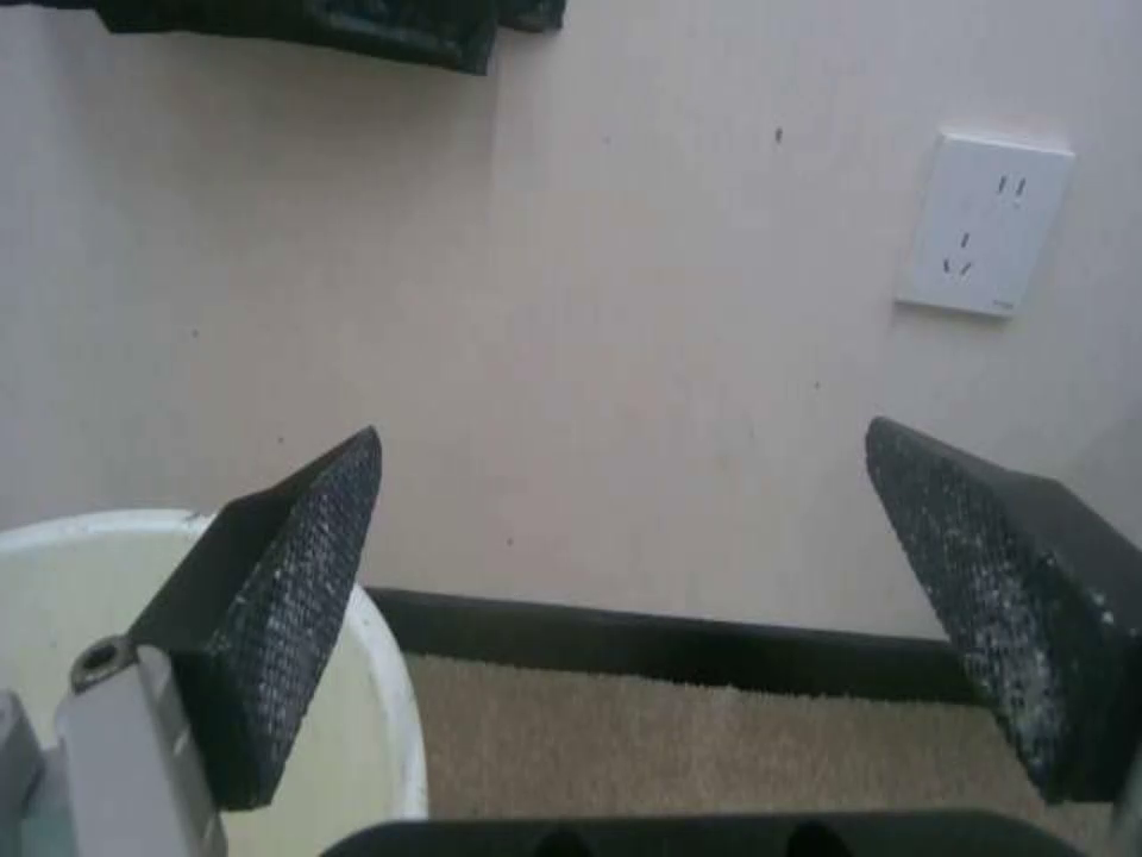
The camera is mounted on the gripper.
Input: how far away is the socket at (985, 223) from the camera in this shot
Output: approx. 383 mm
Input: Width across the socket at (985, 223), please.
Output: approx. 92 mm
